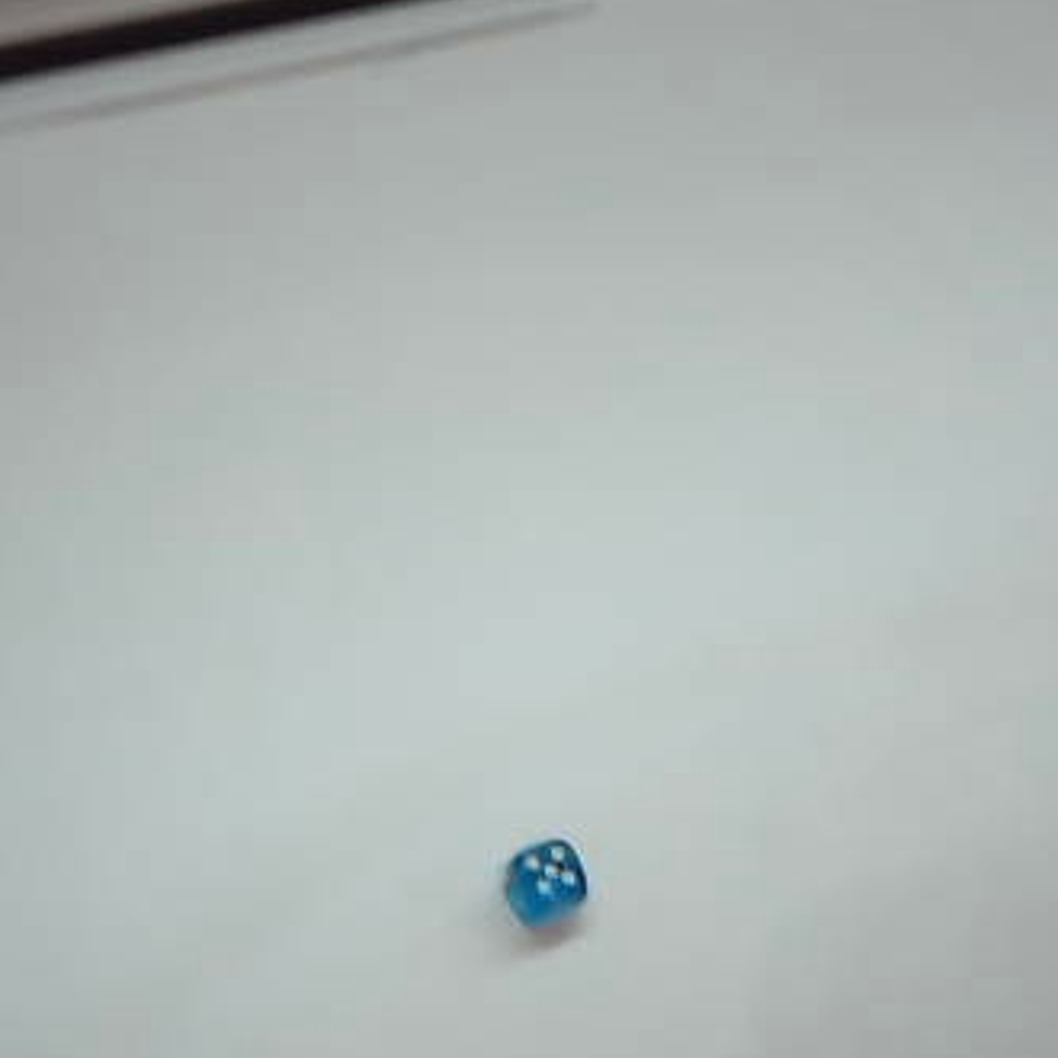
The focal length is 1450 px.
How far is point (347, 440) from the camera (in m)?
0.311
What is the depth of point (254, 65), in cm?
35.9
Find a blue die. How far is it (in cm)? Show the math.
Pixel: (546, 886)
Opposite edges: (504, 903), (589, 874)
Size in pixels = √((589 − 504)² + (903 − 874)²) = 90 px
Physical size ≈ 1.6 cm
Distance from the camera = focal length × physical size / size in pixels = 1450 × 1.6 / 90 = 25.8 cm
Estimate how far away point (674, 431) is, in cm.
32.0
